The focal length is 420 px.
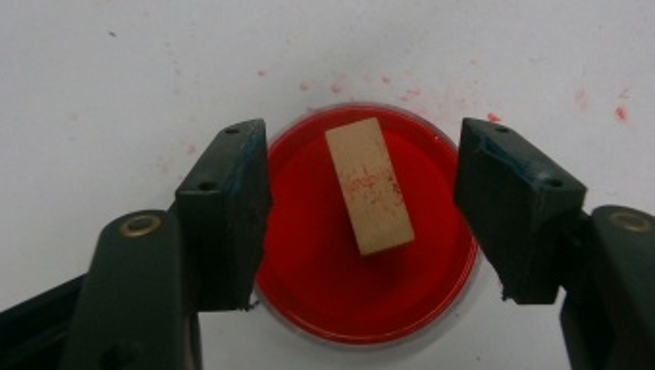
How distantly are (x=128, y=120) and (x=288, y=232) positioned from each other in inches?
3.04

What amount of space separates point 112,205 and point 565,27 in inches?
7.06

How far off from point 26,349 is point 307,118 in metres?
0.096

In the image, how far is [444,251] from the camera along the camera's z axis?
0.130 metres

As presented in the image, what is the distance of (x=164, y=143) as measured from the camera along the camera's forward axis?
0.510ft

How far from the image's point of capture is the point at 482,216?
0.097m

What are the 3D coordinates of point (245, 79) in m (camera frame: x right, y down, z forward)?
(-0.031, -0.040, 0.158)

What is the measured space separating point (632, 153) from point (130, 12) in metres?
0.196

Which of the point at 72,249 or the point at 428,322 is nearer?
the point at 428,322

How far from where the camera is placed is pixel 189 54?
0.161 m

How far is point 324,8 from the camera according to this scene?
0.529 feet

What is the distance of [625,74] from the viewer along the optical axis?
14.8cm

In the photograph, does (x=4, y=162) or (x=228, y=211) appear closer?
(x=228, y=211)

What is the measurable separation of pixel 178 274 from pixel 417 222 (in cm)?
8.5

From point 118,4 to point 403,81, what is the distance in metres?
0.117

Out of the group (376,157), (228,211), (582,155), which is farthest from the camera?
(582,155)

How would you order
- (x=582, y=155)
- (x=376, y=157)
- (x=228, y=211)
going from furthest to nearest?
(x=582, y=155) > (x=376, y=157) > (x=228, y=211)

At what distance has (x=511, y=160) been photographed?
84 mm

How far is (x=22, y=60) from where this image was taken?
0.545 feet

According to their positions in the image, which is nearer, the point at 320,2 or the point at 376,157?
the point at 376,157

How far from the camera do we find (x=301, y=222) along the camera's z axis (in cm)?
13.4

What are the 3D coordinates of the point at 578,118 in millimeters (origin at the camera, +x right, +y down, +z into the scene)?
(90, -24, 146)

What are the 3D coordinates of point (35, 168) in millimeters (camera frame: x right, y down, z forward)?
(-108, -6, 157)
